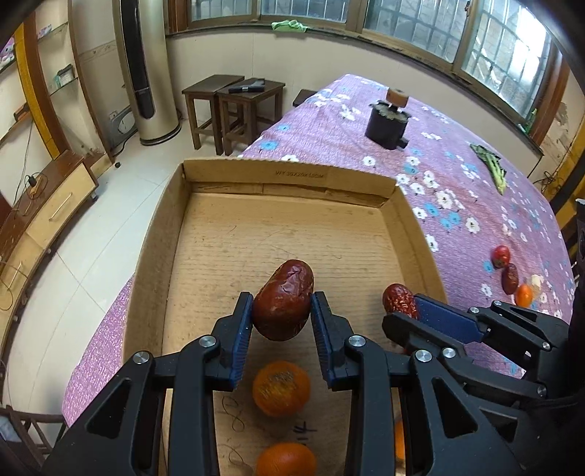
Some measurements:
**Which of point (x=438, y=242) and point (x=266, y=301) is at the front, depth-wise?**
Looks like point (x=266, y=301).

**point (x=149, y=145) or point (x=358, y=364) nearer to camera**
The nearer one is point (x=358, y=364).

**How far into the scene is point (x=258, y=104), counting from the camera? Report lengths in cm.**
It's roughly 133.7 centimeters from the lens.

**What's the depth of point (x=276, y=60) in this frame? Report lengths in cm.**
I'd estimate 107.0 centimeters.

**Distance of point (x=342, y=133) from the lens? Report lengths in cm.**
The camera is 29.0 centimeters from point (x=342, y=133).

